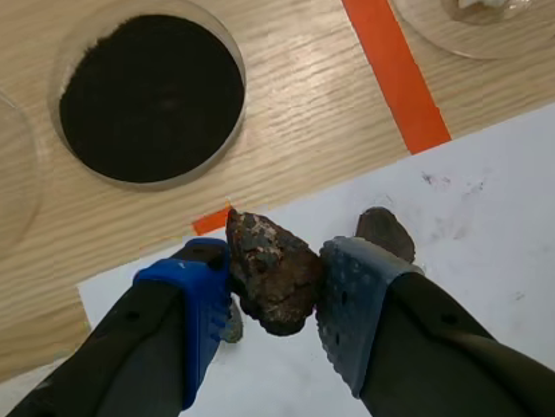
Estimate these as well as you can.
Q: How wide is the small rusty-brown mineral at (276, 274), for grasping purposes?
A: Around 2.7 cm
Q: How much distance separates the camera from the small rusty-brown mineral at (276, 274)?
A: Around 13.7 cm
